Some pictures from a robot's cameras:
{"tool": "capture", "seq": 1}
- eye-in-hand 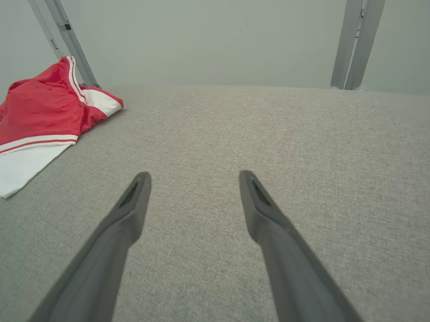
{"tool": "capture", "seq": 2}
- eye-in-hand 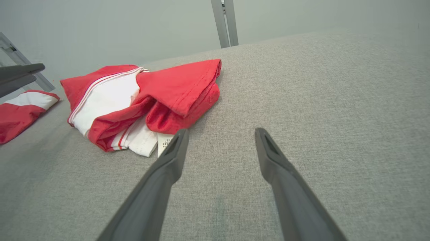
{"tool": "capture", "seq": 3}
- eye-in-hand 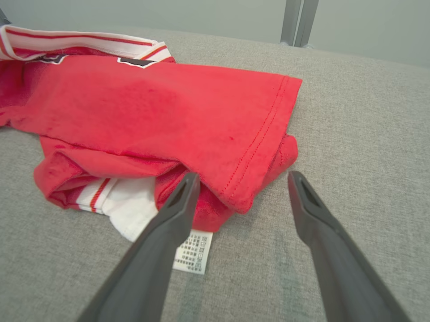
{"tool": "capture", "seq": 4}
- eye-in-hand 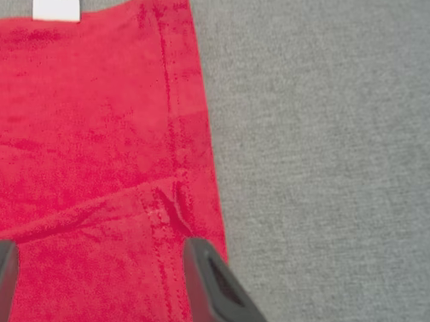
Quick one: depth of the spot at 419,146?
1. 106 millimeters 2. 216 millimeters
2
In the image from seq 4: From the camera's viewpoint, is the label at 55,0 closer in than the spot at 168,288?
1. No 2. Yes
1
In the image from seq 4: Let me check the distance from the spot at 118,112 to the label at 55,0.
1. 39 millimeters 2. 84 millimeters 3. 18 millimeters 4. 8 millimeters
2
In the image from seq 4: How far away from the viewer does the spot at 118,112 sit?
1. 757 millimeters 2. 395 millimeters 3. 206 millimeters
3
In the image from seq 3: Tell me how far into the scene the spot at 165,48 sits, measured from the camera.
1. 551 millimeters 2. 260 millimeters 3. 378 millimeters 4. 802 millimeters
2
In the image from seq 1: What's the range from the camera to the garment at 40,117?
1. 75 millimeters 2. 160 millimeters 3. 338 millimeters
3
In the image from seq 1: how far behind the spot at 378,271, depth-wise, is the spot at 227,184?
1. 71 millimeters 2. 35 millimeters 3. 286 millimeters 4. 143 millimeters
1
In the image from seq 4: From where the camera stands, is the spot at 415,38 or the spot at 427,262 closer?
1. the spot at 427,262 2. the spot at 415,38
1
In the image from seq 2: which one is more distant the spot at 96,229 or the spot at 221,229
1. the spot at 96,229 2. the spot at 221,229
1
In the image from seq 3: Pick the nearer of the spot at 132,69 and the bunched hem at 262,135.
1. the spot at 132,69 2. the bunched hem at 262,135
2
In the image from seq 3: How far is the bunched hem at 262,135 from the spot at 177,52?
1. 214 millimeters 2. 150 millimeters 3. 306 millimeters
1
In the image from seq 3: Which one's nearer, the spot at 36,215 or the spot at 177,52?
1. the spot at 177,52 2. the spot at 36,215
2
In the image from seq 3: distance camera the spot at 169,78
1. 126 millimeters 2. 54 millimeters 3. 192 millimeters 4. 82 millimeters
3
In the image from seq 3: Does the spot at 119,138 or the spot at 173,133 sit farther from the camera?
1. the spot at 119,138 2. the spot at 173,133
1
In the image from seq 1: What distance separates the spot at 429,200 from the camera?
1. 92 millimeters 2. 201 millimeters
2
